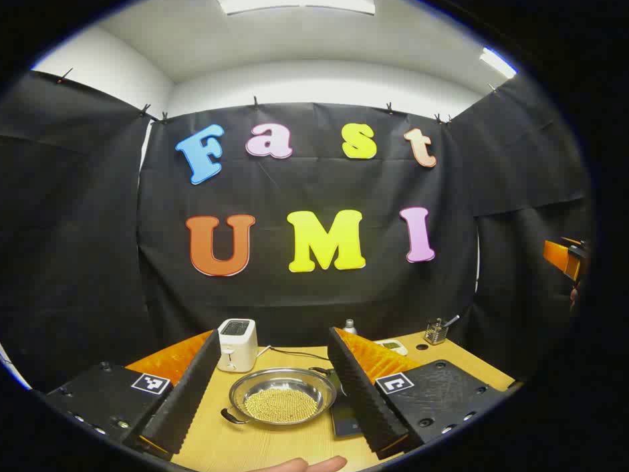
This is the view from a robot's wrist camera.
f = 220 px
**Depth check: which is nearer the camera, the spot at pixel x=245, y=374 or the spot at pixel x=379, y=156?**
spot at pixel x=245, y=374

**Depth reading at the spot at pixel x=313, y=208, in inches? Leave out the unit.**
37.3

**What's farther from the viewpoint: the spot at pixel x=333, y=103 or the spot at pixel x=316, y=279?**
spot at pixel x=333, y=103

**Between the spot at pixel x=357, y=296 and the spot at pixel x=313, y=208, what's the distance, in inches? Leave out the unit.**
19.3

**Report the point-to-point distance between the spot at pixel x=216, y=131 and the spot at pixel x=316, y=279. Answer in inches. Leave out the unit.**
38.1

**What's the distance to the spot at pixel x=357, y=296 from the camera position, in inches? Leave out the unit.**
35.9

**What is the direct line distance between the spot at pixel x=379, y=156 and the spot at pixel x=333, y=103, in inches? Leave out the unit.**
21.3

**depth of the spot at pixel x=216, y=131
Answer in inches. Leave out the unit.**
35.1

